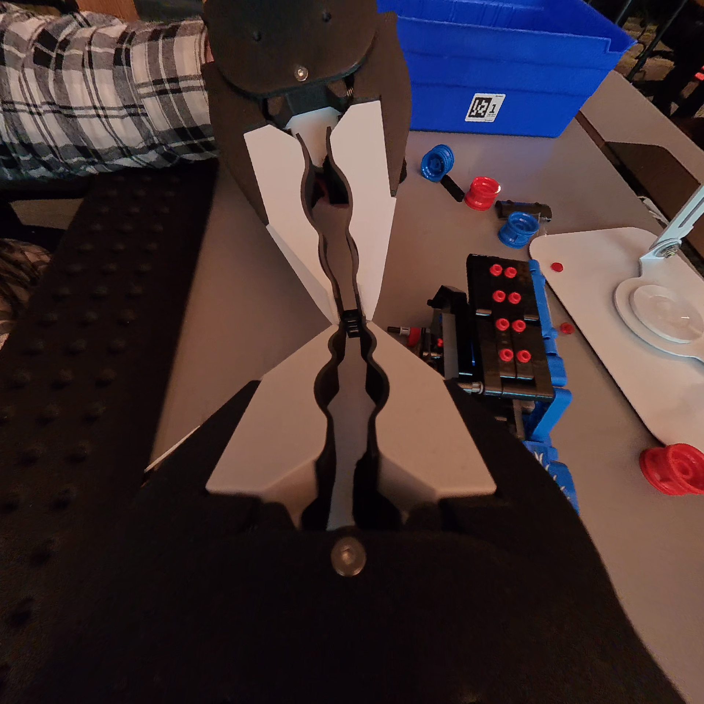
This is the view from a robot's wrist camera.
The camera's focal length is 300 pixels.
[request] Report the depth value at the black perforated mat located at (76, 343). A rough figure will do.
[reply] 7 in
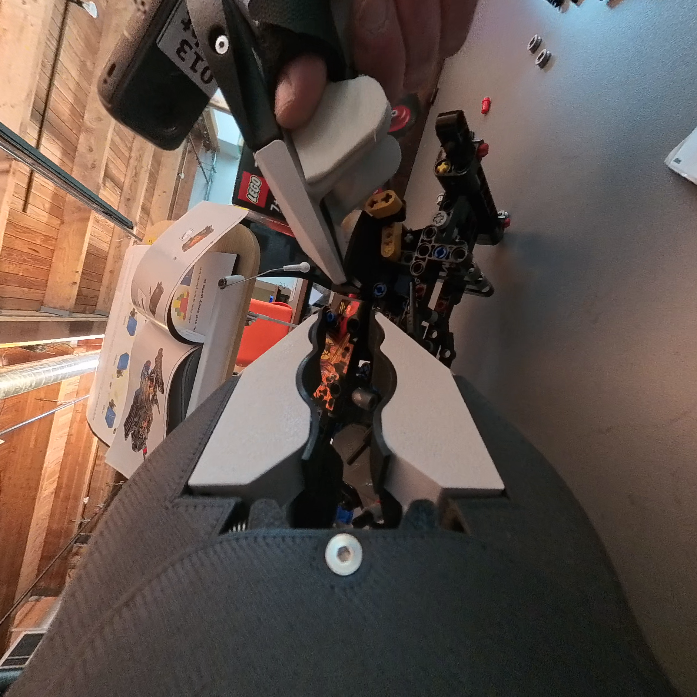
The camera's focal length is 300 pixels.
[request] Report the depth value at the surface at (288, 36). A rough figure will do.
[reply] 4 in
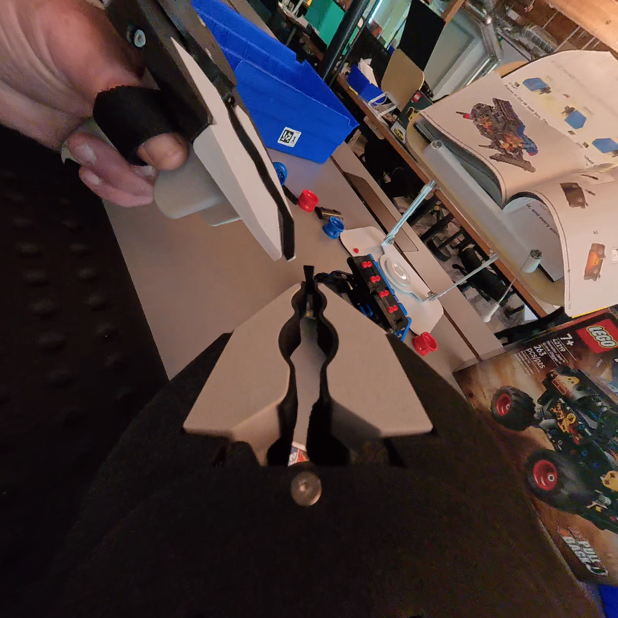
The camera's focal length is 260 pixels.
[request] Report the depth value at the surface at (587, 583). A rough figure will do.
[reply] 12 in
